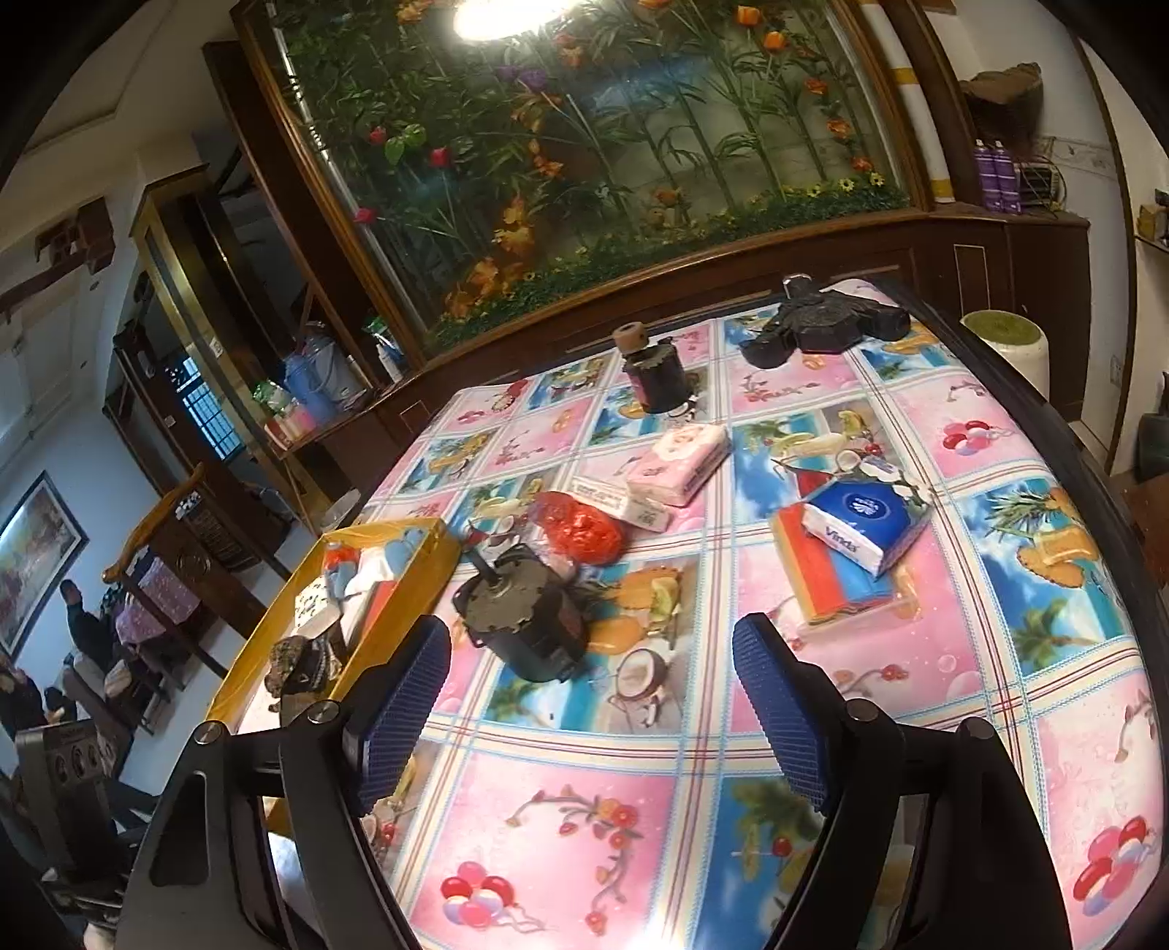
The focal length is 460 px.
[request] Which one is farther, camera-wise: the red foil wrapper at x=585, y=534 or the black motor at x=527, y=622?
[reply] red foil wrapper
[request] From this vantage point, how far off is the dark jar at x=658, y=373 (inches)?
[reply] 17.6
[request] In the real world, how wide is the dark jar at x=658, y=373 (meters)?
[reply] 0.057
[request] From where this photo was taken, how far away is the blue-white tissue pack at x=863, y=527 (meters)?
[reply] 0.210
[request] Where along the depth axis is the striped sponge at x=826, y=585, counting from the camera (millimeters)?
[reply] 227
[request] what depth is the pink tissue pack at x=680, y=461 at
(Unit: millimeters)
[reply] 344
